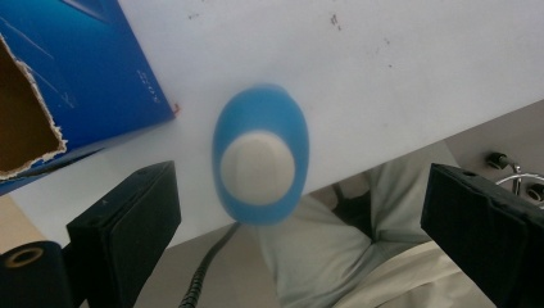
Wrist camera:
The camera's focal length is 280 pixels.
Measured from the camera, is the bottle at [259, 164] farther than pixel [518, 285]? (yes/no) Yes
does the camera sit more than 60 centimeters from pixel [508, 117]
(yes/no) Yes
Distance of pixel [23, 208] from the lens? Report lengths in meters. 0.330 meters
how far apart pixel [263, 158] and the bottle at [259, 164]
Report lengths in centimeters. 0.3 centimeters
